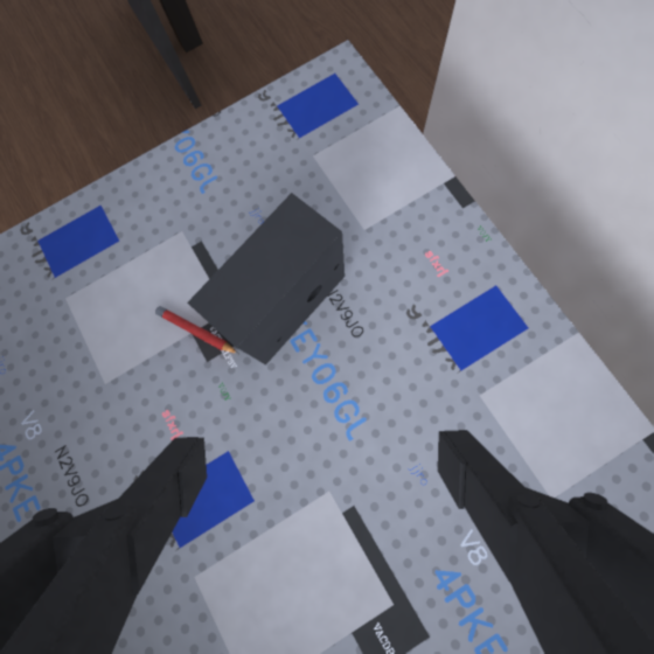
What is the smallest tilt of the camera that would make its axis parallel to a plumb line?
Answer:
13 deg
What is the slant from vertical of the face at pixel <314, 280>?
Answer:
1 deg
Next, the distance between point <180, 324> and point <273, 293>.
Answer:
0.187 m
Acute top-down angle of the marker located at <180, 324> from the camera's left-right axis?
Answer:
28 deg
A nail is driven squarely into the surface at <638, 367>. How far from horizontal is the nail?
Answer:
0 deg
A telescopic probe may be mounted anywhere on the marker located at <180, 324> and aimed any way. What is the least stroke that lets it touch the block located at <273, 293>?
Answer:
0.010 m
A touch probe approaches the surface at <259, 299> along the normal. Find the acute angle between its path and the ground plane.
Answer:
90 deg
